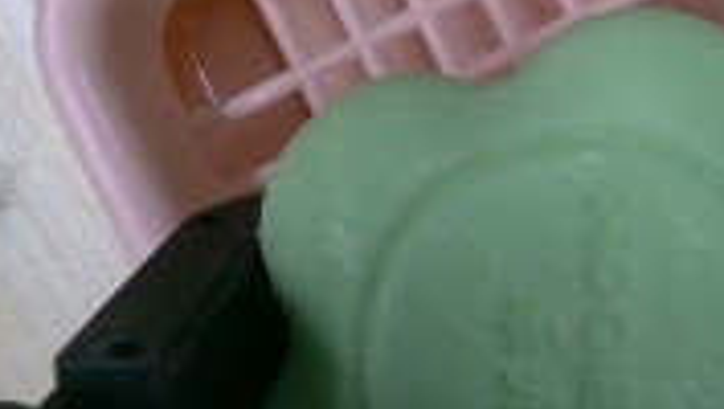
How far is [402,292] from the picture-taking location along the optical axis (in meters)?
0.069

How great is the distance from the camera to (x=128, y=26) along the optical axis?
0.340ft

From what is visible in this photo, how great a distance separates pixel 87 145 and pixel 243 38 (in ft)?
0.095

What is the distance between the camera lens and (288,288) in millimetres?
75

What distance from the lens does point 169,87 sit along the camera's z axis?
0.361 feet

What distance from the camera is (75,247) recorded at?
14.3 centimetres

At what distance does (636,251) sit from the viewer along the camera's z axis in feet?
0.214

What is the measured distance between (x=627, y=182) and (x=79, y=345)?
0.043 m

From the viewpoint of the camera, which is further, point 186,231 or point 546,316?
point 186,231

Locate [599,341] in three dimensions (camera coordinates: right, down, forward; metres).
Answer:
(0.018, 0.010, 0.066)

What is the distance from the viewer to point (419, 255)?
0.226 feet

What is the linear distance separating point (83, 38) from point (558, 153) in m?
0.060

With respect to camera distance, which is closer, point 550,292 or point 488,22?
point 550,292

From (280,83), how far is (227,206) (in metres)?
0.022

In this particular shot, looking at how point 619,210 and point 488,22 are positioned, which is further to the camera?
point 488,22

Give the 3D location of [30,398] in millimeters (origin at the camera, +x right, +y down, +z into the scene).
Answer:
(-51, 30, 148)

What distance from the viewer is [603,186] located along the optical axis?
66 millimetres

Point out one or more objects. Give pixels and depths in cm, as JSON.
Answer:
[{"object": "pink soap dish", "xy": [124, 2], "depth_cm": 10.2}, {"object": "green flower-shaped soap", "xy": [586, 357], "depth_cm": 6.6}]
